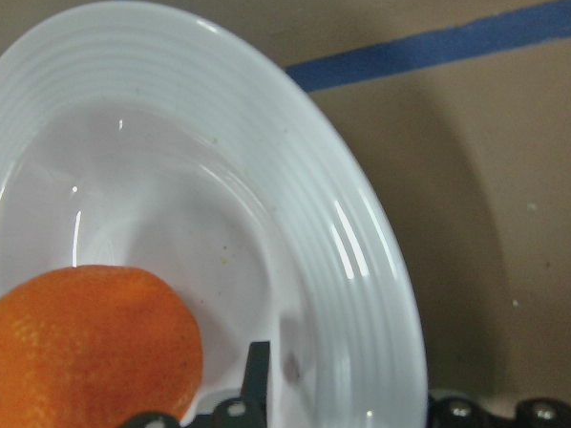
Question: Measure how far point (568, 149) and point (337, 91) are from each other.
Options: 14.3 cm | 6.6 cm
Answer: 6.6 cm

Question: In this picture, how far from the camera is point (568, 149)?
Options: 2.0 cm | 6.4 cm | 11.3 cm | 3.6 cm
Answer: 11.3 cm

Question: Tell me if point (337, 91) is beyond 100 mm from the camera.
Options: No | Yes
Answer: Yes

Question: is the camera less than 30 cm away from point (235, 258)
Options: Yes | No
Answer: Yes

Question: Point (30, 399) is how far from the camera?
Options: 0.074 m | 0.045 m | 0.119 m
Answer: 0.119 m

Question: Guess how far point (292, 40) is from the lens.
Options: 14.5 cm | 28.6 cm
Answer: 14.5 cm

